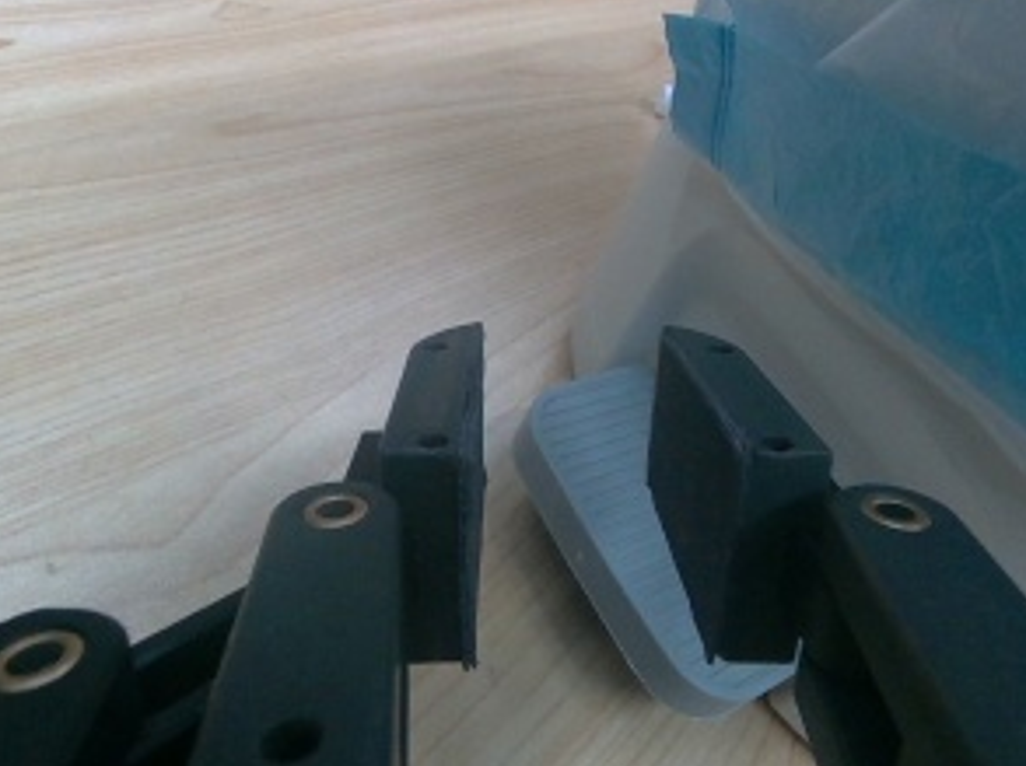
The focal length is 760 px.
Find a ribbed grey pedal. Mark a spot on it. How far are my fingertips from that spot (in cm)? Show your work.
Where the fingertips would meet: pixel (565, 418), depth ~ 11.4 cm
Ribbed grey pedal: pixel (586, 428), depth ~ 14.9 cm
Forward = object depth - fingertip depth = 14.9 - 11.4 = 3.5 cm
Right of the fingertips ~ 0.7 cm
Down from the fingertips ~ 0.4 cm
Total distance = sqrt(forward**2 + right**2 + down**2) = sqrt(3.5**2 + 0.7**2 + 0.4**2) = 3.6 cm
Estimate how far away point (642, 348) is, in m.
0.166
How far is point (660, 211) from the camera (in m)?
0.153
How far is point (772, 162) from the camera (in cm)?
11.3
